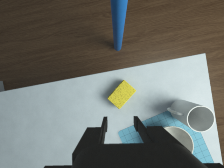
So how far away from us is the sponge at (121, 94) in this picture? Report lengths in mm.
Roughly 425 mm

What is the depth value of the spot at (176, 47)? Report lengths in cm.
Roughly 126.5 cm

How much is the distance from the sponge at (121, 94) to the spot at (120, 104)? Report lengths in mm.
Roughly 44 mm

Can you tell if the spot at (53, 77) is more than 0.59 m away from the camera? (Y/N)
Y

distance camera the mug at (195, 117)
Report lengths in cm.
Roughly 41.1 cm

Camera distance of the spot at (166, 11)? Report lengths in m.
Roughly 1.255 m

